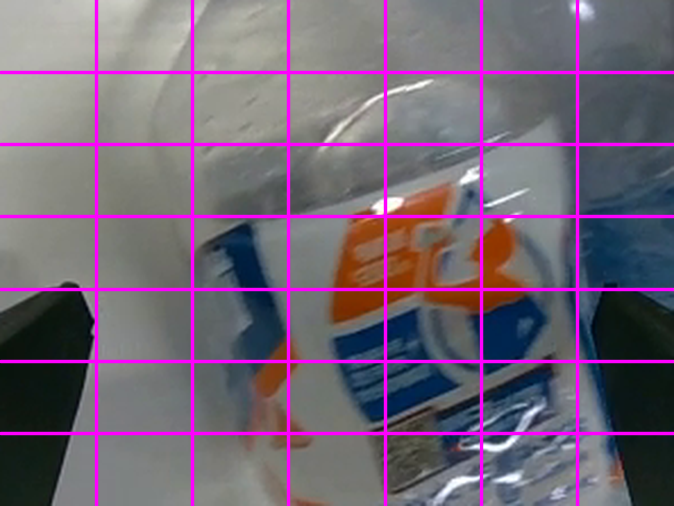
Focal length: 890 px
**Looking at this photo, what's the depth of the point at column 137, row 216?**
Approximately 18.1 cm

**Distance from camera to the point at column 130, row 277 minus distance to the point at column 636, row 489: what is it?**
Approximately 5.3 cm

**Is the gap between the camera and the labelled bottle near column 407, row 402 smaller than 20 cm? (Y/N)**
Y

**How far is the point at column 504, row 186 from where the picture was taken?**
Approximately 13.7 cm

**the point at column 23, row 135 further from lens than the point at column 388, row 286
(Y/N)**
Y

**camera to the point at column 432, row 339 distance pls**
Approximately 13.8 cm

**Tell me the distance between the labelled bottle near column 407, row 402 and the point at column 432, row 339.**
Approximately 1.1 cm

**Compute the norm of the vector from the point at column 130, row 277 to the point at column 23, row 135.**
Approximately 3.5 cm

